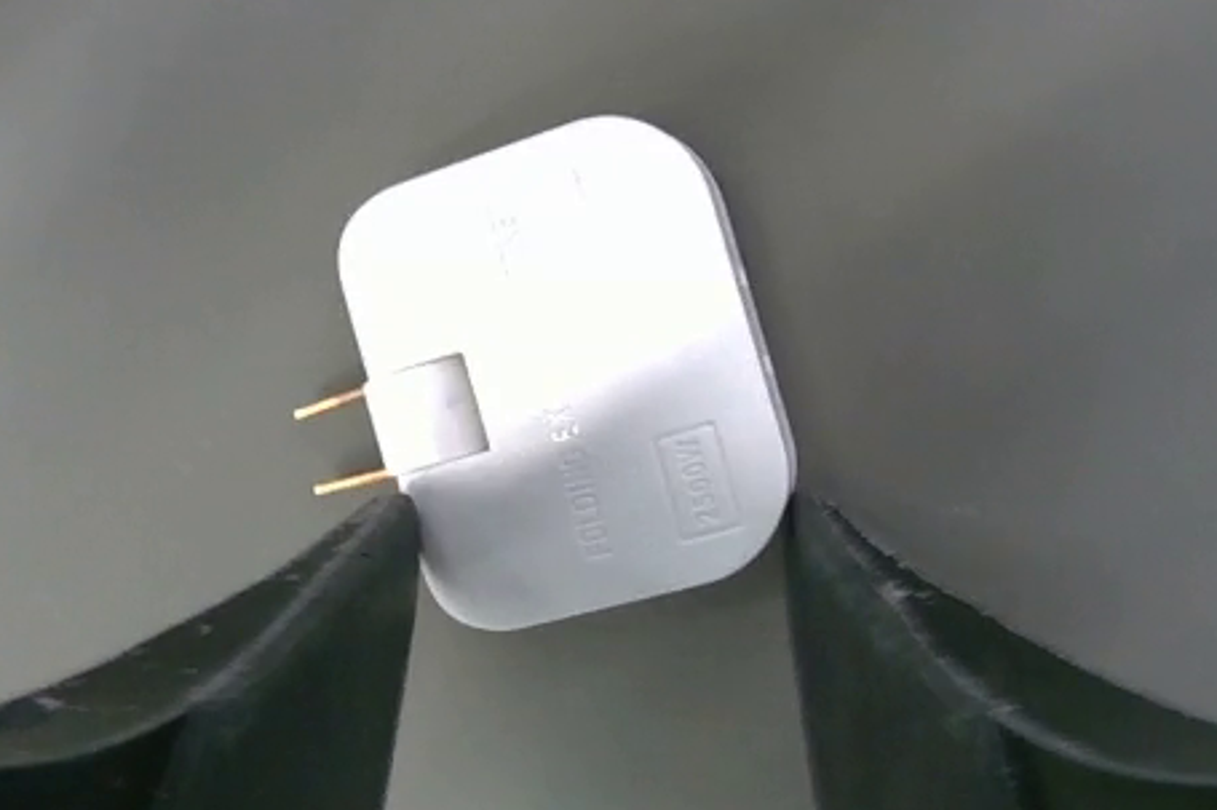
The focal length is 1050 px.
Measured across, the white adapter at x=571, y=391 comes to 5.6cm.
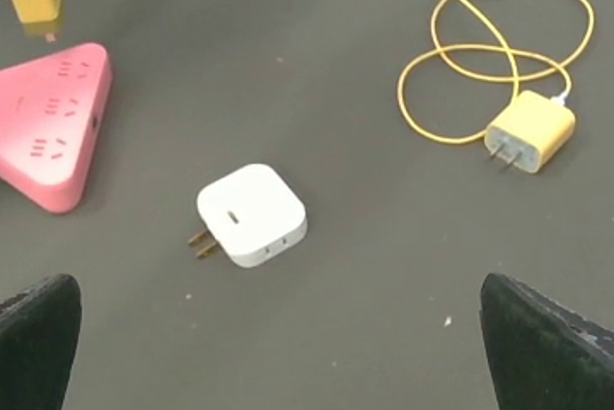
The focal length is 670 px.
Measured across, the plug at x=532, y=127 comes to 5.7cm.
